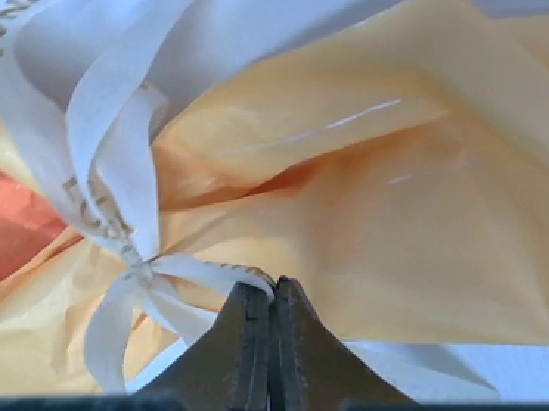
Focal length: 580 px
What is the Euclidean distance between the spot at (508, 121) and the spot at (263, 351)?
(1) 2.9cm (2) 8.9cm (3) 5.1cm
2
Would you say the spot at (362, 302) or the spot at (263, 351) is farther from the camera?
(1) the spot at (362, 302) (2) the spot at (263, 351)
1
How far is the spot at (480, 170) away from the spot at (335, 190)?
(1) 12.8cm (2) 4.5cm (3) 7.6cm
2
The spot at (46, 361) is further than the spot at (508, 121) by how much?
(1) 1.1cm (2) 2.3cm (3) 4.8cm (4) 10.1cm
4
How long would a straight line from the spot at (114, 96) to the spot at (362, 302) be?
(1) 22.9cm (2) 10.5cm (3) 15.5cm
2
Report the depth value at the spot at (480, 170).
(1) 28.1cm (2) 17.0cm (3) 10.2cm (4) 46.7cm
2
